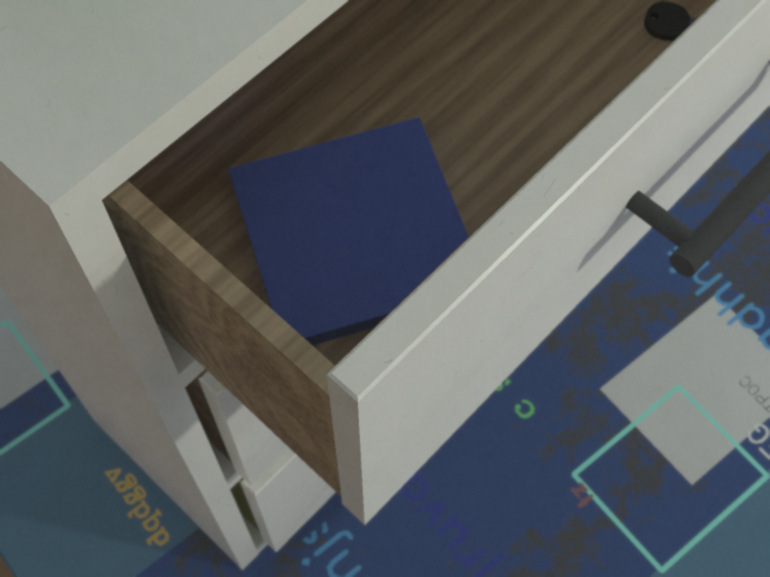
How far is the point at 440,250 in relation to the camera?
0.461 m

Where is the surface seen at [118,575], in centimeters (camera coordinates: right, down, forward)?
(-17.7, 19.1, 73.1)

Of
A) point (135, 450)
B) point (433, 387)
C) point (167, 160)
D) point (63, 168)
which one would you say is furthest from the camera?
point (135, 450)

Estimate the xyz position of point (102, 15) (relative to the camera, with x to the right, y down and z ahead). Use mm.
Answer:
(-87, -84, 338)

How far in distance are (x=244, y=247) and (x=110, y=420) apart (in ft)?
0.820

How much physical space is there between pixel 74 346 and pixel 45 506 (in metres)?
0.272

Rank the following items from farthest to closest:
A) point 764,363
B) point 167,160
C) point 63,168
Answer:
point 764,363 → point 167,160 → point 63,168

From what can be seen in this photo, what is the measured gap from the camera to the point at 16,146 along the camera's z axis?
1.037ft

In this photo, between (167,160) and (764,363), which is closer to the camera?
(167,160)

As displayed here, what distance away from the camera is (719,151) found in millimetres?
486

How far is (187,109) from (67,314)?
0.517 feet

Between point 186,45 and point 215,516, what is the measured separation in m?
0.344

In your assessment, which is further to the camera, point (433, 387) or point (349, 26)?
point (349, 26)

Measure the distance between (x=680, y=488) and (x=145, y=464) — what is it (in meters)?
0.363

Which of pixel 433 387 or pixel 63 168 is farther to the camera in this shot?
pixel 433 387

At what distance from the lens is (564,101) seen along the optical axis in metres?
0.507

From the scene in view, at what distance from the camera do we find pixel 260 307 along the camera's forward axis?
0.341 meters

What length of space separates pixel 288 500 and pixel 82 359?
0.585 ft

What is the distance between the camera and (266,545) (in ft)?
2.427

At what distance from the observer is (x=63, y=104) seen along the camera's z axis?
32.3 centimetres

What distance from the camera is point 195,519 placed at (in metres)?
0.725

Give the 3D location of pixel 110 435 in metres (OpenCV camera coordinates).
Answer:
(-0.191, 0.102, 0.763)

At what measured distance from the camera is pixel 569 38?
52.4 centimetres
